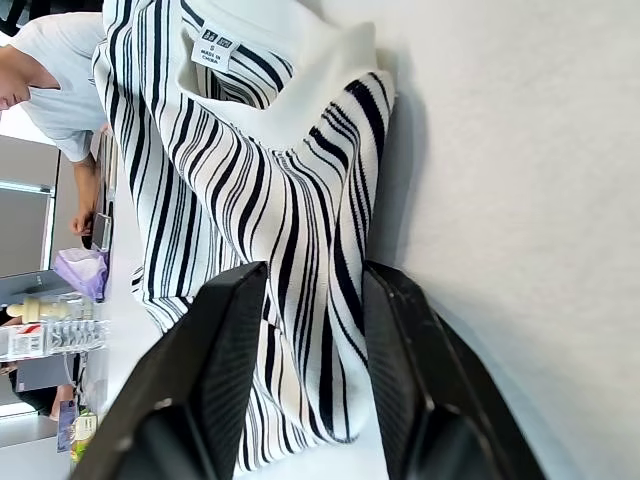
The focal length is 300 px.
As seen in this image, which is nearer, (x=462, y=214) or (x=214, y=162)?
(x=462, y=214)

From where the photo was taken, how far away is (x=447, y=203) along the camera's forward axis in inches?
3.27

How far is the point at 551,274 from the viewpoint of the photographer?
0.065m

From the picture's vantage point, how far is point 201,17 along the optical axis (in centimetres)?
14.2

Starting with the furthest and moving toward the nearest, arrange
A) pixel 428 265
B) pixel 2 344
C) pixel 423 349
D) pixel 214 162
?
1. pixel 2 344
2. pixel 214 162
3. pixel 428 265
4. pixel 423 349

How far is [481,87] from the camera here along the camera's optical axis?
77 mm

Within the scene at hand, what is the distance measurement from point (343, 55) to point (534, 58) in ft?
0.182

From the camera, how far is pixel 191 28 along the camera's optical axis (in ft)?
0.497

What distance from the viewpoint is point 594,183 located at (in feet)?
0.197

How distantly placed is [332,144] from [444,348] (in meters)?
0.071

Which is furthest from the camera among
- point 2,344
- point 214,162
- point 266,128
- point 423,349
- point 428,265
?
point 2,344

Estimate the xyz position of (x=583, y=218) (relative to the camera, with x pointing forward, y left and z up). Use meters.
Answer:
(0.061, -0.053, 0.008)

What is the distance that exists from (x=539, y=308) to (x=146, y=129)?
0.233m

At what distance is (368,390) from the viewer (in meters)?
0.093

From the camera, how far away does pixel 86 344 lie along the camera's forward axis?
62.3 cm

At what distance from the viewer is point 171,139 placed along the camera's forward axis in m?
0.184

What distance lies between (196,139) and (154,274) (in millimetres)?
96

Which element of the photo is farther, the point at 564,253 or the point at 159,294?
the point at 159,294

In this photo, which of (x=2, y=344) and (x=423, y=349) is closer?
(x=423, y=349)

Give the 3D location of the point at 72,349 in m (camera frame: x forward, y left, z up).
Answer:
(0.608, 0.504, -0.186)

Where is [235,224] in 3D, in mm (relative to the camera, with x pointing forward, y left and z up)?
(142, 41, 15)

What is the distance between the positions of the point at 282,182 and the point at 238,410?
0.086m

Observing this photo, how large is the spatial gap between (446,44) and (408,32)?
0.017 metres
